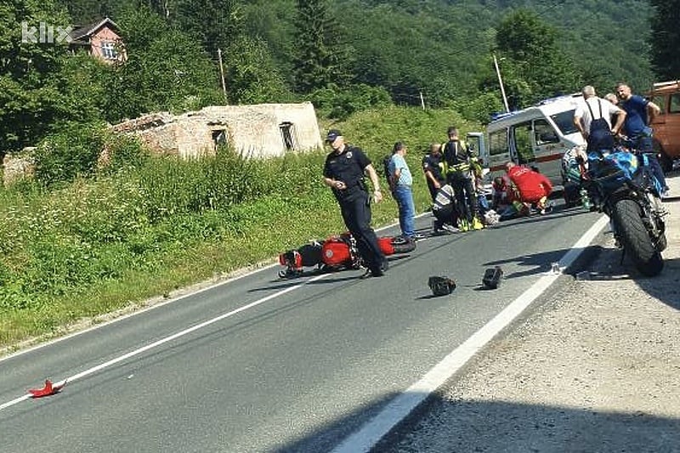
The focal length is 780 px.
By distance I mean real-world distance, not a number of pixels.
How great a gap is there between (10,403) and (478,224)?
9732 mm

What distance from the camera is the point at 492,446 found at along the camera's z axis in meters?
4.07

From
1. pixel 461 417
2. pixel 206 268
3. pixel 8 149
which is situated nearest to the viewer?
pixel 461 417

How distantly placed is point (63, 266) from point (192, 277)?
113 inches

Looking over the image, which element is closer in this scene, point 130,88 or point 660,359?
point 660,359

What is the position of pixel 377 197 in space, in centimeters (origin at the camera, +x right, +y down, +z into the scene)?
(51, -39, 1048)

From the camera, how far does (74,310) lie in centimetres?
1274

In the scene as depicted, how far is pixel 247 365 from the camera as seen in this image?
679 cm

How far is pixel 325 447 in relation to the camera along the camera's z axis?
4387 millimetres

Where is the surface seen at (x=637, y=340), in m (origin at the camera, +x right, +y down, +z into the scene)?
(2.16, 0.83, 5.65)

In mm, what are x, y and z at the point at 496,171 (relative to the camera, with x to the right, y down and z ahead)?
(3859, -1359, 19156)

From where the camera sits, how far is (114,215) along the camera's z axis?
64.6ft

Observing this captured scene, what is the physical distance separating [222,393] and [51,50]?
4412 cm

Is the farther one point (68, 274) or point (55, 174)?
point (55, 174)

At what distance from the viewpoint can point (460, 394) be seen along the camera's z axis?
4.96m

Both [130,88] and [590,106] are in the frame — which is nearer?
[590,106]

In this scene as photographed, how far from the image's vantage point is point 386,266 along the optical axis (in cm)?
1093

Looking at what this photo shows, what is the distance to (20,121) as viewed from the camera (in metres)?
42.5

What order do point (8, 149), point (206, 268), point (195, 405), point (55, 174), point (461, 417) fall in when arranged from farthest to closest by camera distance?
point (8, 149) → point (55, 174) → point (206, 268) → point (195, 405) → point (461, 417)

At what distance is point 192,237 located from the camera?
19078 mm

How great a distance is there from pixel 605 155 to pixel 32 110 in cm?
3981

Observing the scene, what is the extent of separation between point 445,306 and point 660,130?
13.7m

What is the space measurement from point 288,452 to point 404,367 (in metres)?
1.61
